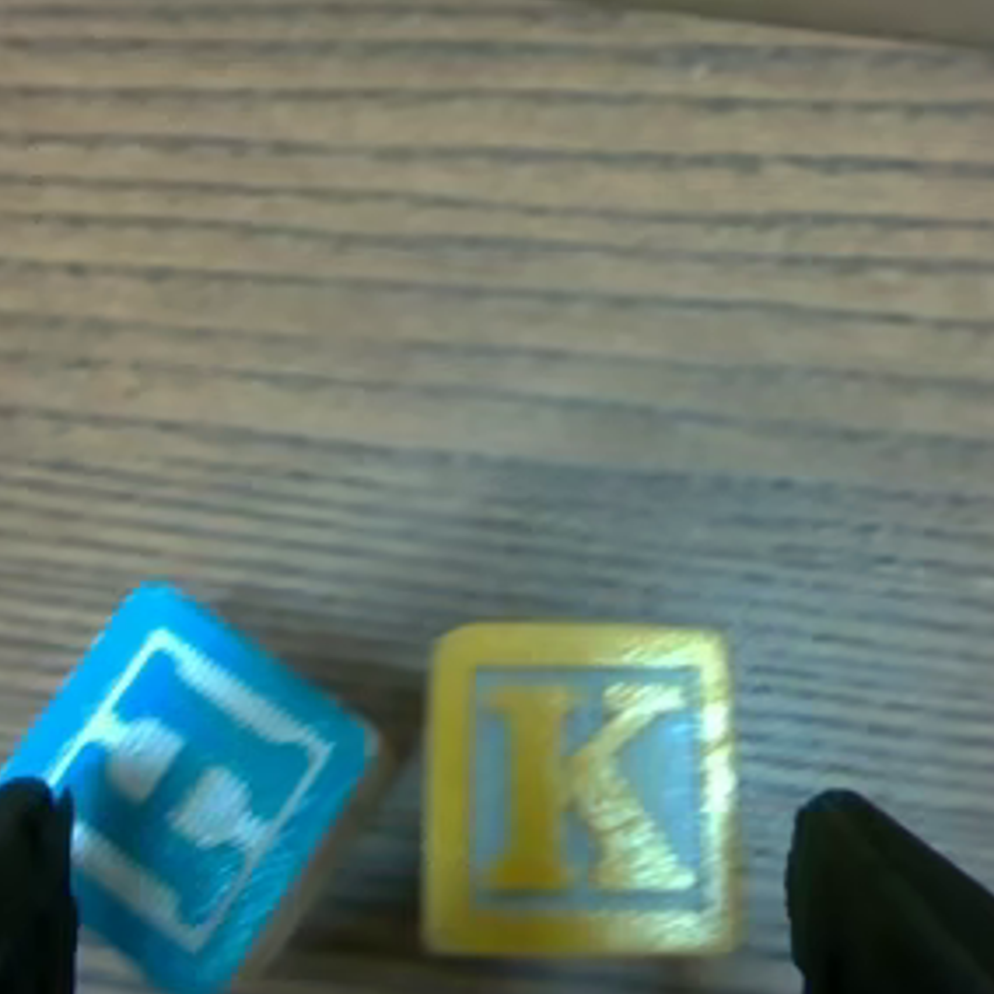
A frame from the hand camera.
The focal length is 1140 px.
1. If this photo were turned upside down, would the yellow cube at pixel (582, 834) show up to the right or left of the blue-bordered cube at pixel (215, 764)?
left
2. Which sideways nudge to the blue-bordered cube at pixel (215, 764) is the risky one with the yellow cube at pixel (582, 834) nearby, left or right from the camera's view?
right
